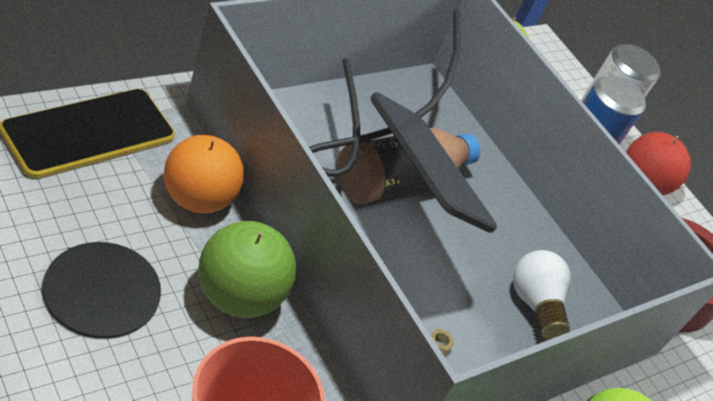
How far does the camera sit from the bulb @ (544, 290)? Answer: ~863 mm
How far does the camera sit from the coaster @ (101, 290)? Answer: ~773 mm
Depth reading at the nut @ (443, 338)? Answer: ~839 mm
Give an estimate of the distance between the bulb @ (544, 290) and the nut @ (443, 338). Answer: ~101 mm
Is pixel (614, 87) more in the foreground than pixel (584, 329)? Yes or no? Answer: no
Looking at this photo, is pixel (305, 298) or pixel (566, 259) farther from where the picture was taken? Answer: pixel (566, 259)
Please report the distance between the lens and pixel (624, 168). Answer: ~896 mm
